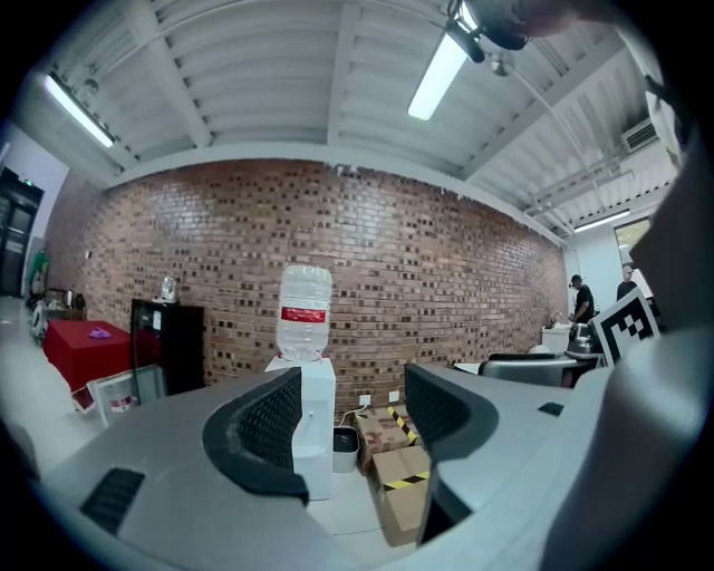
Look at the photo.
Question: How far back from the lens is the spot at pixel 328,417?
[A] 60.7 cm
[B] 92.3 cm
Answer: A

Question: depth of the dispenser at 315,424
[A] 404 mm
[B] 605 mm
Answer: B

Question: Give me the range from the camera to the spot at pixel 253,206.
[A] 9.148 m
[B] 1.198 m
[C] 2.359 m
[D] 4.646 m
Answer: B

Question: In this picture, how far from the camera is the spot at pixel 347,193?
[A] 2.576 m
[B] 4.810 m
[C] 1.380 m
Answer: C

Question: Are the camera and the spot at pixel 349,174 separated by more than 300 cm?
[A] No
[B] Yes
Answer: A

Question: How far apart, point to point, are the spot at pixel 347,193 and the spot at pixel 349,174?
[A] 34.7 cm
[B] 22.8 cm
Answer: B

